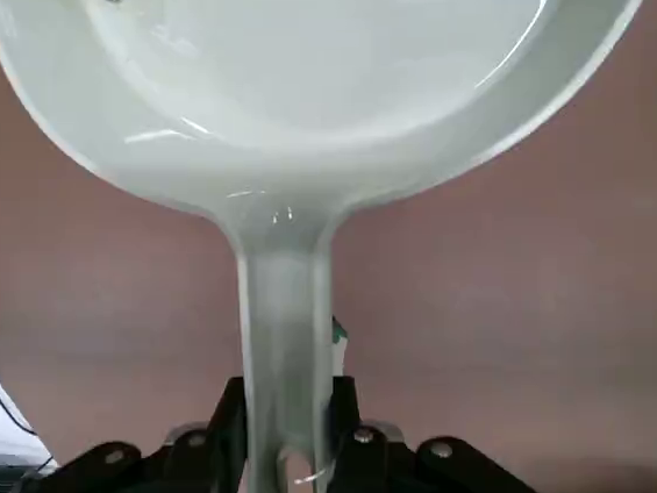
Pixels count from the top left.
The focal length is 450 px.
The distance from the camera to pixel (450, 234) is 43.3 cm.
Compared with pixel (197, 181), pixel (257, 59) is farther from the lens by 2.7 cm.
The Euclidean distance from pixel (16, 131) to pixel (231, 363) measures 35.5 cm.
